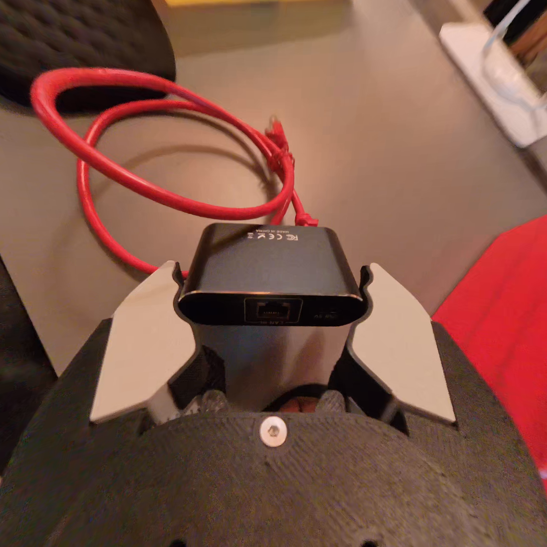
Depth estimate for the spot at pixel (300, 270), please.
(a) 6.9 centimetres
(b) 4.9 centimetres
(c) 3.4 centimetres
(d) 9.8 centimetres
(d) 9.8 centimetres
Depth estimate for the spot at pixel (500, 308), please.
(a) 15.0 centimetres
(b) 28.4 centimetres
(a) 15.0 centimetres
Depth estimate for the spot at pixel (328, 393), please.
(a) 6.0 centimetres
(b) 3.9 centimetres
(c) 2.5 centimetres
(a) 6.0 centimetres
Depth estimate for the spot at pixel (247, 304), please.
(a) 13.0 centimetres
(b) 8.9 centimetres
(b) 8.9 centimetres
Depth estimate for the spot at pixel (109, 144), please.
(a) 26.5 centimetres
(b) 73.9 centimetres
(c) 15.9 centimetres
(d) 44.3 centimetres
(c) 15.9 centimetres
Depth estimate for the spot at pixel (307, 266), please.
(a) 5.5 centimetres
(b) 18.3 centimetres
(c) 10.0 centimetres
(c) 10.0 centimetres
